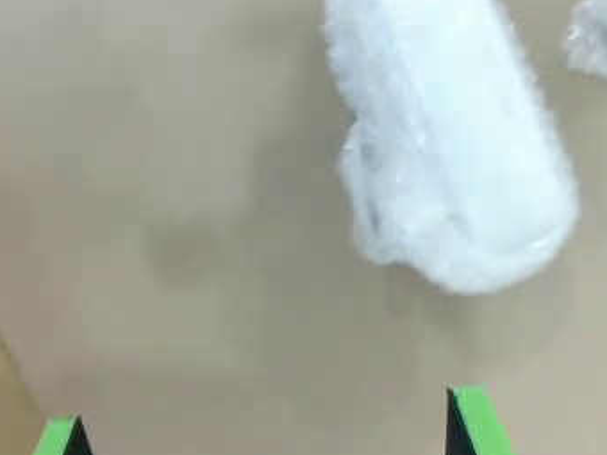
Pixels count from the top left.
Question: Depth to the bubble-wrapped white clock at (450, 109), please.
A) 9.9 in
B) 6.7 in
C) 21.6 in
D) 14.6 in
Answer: A

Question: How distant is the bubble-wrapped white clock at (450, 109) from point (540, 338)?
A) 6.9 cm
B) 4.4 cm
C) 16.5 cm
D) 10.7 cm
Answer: C

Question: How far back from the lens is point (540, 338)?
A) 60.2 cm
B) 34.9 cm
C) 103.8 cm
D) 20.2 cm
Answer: B

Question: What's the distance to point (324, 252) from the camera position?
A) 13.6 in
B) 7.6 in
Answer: A

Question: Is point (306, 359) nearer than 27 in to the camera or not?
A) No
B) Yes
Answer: B

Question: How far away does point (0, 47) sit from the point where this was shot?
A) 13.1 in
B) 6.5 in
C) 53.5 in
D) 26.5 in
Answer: A

